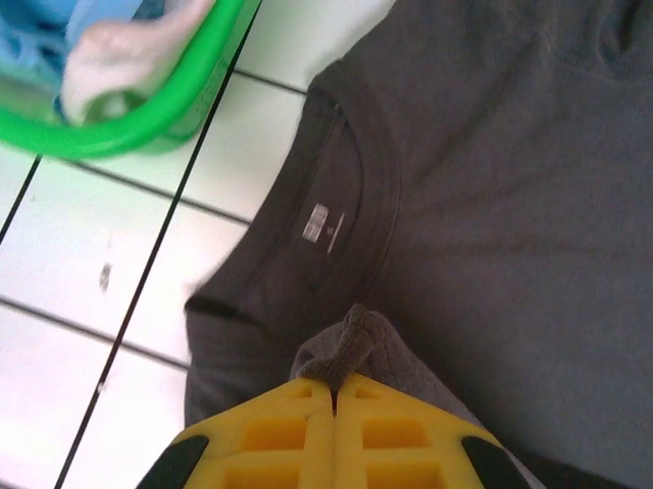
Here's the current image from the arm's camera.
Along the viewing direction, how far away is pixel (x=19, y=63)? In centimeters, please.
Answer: 18.9 cm, roughly.
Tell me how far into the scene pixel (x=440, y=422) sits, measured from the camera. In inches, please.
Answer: Maybe 2.7 in.
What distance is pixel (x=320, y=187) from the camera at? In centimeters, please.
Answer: Pixel (x=320, y=187) sits about 27.1 cm away.
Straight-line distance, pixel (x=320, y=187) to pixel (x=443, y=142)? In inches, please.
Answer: Straight line: 3.6 in.
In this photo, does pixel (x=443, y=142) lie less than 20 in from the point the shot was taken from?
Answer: Yes.
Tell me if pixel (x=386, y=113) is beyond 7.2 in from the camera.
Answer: Yes.
